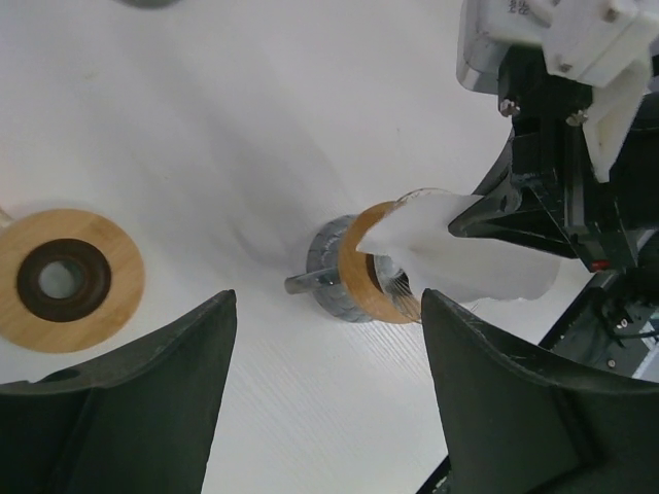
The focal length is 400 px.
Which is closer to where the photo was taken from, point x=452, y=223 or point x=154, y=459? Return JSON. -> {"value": "point x=154, y=459"}
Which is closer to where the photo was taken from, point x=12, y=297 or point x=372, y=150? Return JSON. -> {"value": "point x=12, y=297"}
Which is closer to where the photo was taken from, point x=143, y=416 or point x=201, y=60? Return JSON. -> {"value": "point x=143, y=416"}
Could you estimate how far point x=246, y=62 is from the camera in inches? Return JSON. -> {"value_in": 16.3}
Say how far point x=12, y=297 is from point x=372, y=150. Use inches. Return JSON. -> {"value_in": 14.1}
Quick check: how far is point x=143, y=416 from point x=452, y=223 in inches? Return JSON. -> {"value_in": 8.7}
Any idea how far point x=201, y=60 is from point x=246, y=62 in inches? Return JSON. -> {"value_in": 1.8}
